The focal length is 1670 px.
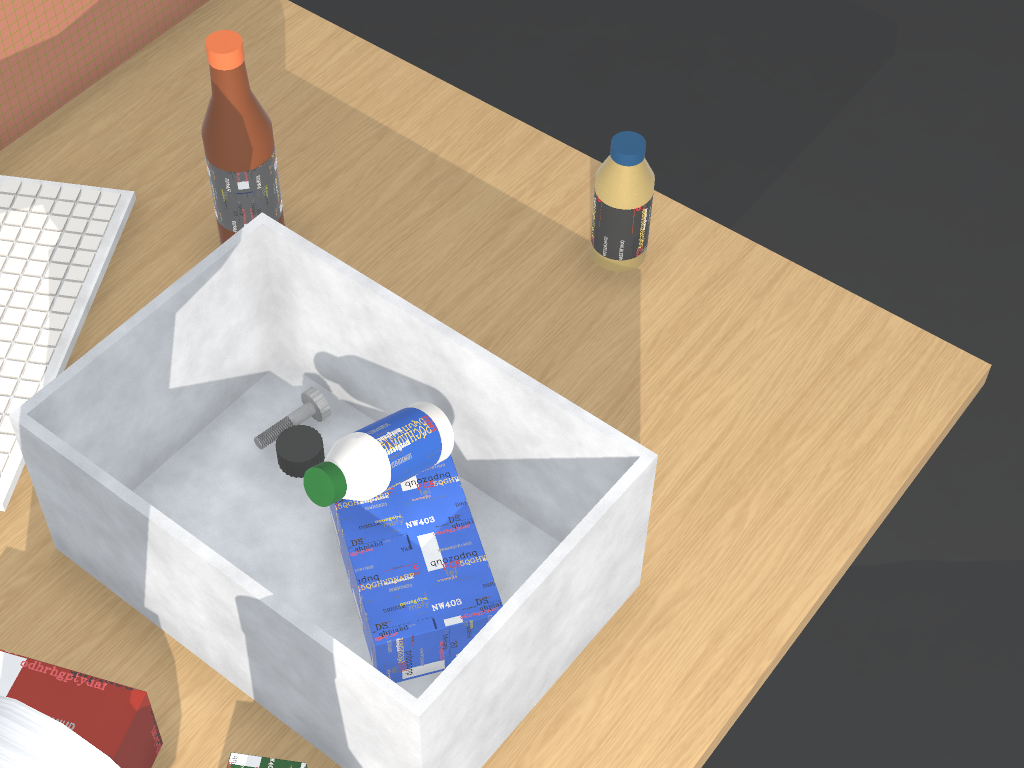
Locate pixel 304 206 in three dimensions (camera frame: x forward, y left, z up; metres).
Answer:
(1.555, 0.194, 0.166)

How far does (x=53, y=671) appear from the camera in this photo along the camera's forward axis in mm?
1156

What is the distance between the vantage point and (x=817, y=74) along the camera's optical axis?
281.6 cm

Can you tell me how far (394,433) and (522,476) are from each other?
0.124 meters

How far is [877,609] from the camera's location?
2.156 m

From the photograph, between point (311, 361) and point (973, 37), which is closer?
point (311, 361)

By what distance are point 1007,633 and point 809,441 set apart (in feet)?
2.896

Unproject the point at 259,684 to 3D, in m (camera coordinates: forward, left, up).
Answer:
(1.201, 0.182, -0.217)

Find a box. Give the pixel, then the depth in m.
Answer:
(416, 572), 1.223 m

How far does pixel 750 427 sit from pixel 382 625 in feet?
1.256

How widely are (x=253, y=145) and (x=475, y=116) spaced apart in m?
0.303

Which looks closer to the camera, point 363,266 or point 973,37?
point 363,266

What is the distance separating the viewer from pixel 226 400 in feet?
4.570

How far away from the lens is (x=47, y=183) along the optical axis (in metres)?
1.549

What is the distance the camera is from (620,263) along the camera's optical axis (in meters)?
1.501

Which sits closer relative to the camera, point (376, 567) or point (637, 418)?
point (376, 567)

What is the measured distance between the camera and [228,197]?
4.738 feet

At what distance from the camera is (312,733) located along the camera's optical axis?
46.99 inches
